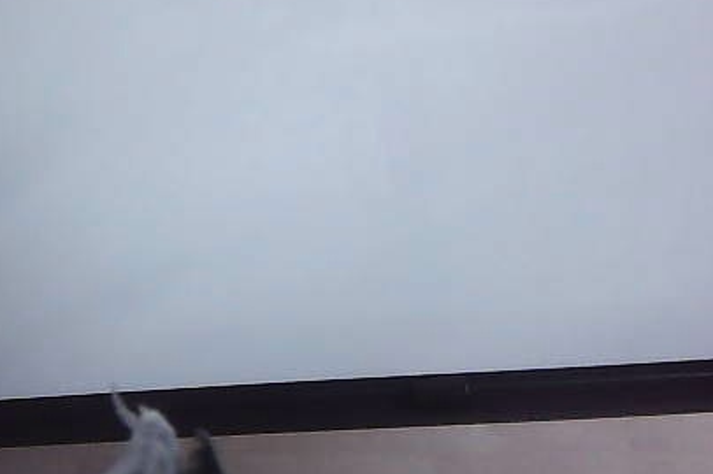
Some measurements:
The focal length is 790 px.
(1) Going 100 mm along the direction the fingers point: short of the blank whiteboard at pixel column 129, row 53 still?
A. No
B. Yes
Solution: B
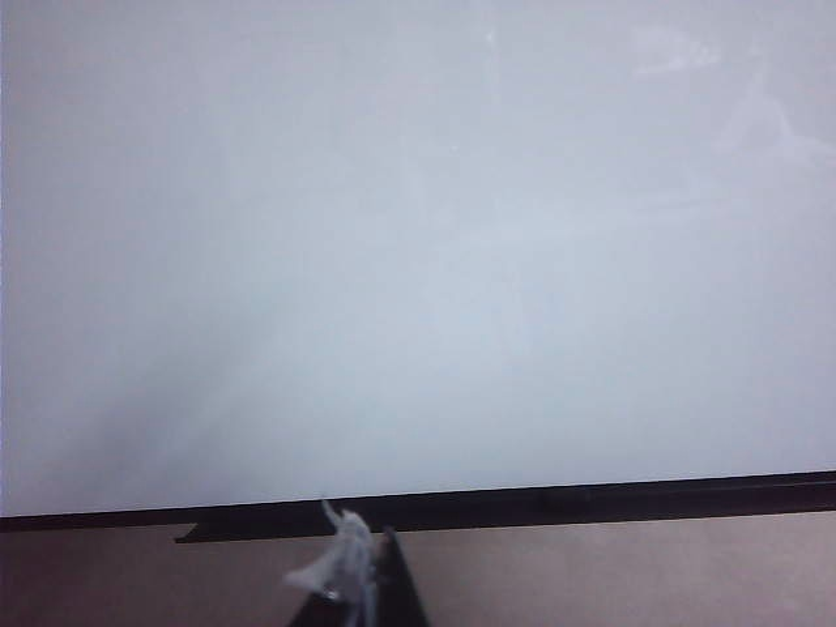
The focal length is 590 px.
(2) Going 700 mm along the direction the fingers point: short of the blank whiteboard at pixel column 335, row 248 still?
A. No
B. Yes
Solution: A
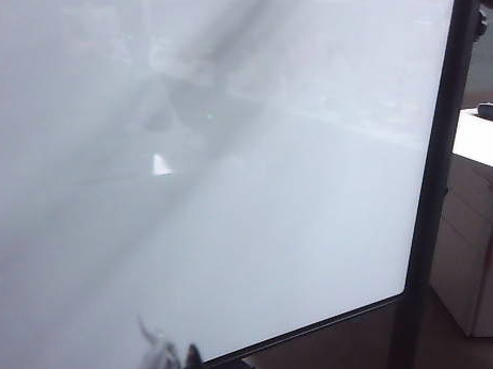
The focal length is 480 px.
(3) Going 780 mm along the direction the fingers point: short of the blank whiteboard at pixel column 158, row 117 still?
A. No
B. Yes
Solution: A
